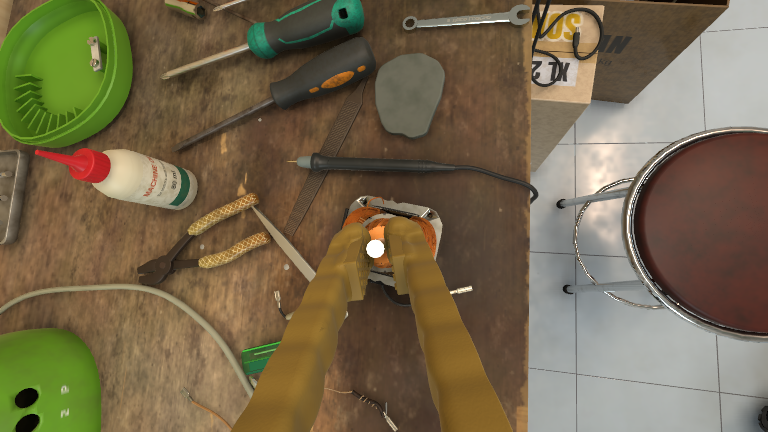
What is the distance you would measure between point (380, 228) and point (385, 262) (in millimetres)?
19

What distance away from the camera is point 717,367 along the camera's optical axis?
0.790m

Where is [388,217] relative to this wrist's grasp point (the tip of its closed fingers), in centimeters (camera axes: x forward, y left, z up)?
(4.9, -0.5, 1.4)

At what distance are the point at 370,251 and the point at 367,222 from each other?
7.3cm

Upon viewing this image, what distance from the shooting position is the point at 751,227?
438 mm

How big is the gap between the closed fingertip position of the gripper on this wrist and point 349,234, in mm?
19

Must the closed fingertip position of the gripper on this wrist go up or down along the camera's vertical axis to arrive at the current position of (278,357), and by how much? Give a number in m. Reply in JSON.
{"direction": "down", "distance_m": 0.023}

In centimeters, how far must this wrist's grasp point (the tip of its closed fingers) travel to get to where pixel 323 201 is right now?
14.9

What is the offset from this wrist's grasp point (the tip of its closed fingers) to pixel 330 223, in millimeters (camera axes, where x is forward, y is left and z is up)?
(132, 46, 8)

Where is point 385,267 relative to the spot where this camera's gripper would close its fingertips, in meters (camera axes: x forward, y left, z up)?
(0.047, -0.004, -0.019)

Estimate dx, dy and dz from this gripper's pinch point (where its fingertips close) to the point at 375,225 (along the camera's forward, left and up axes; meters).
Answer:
(0.038, 0.003, 0.009)

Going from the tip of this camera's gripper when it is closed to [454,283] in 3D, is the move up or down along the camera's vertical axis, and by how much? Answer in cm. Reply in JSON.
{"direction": "down", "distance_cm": 4.0}

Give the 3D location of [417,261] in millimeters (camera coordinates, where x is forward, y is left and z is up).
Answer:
(132, -13, -18)

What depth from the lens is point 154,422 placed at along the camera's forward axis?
31.8 centimetres

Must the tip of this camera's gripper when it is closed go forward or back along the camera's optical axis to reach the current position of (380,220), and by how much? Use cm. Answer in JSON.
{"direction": "forward", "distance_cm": 4.2}

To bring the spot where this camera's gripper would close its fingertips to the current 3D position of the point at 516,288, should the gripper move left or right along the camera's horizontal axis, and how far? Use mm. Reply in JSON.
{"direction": "right", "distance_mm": 105}

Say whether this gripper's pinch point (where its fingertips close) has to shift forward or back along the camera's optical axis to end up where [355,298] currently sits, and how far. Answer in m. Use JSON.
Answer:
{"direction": "back", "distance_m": 0.032}

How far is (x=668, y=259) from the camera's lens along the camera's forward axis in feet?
1.499

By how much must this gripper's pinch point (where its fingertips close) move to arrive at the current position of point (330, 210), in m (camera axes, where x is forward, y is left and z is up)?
(0.133, 0.046, 0.020)
